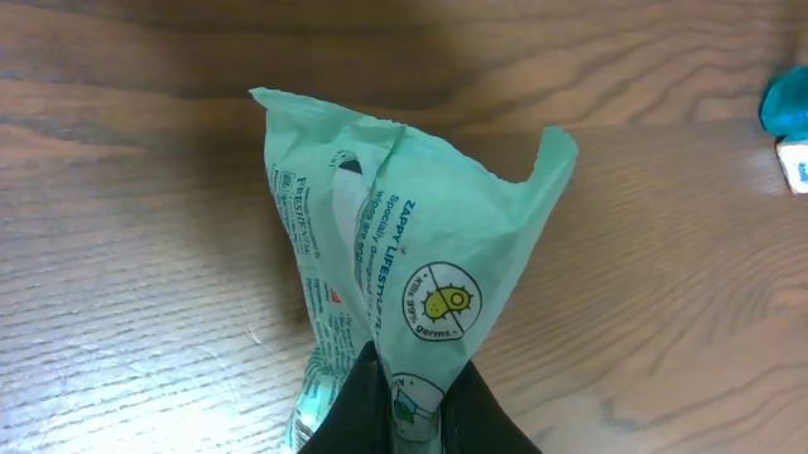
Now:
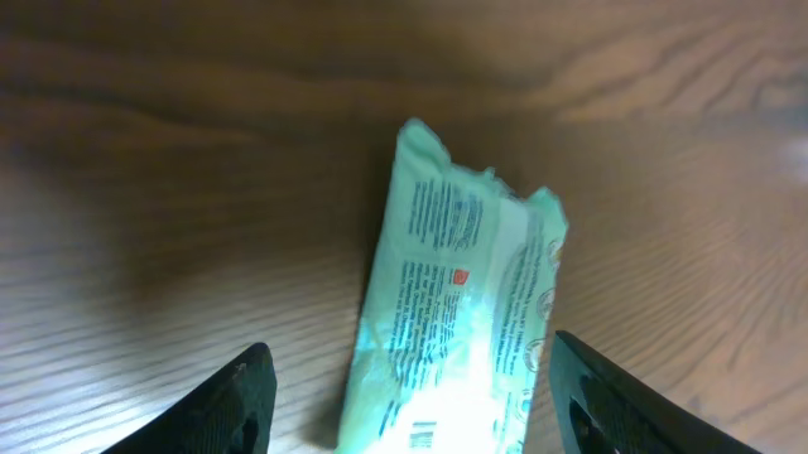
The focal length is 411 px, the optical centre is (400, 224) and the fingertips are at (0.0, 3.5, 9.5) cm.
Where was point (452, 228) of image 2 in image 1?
[305, 237]
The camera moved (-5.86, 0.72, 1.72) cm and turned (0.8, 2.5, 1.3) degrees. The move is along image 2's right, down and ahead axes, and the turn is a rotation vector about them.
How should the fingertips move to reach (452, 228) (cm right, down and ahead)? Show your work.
Match in image 1: (305, 237)
Lens distortion: small
Corrected for the turn = (305, 237) rotated by (-0.8, -2.5, -1.3) degrees = (286, 245)
Shift in x = 286 - 452 = -166 px
Pixels from centre = 286 - 400 = -114 px
Depth = (focal length * move right - pixels from centre * move ahead) / shift = (411 * (-5.86) - (-114) * 1.72) / (-166) = (-2408.46 - (-196.08)) / (-166) = -2212.38 / (-166) = 13.3 cm
Right of the camera = (x - centre x) * depth / focal length = (452 - 400) * 13.3 / 411 = 1.7 cm
Down from the camera = (y - centre y) * depth / focal length = (228 - 224) * 13.3 / 411 = 0.1 cm
Offset = (right, down, depth) - fingertips = (1.7, 0.1, 13.3) - (0.0, 3.5, 9.5) = (1.7, -3.4, 3.8) cm
Would closing now pinch that exact spot? no
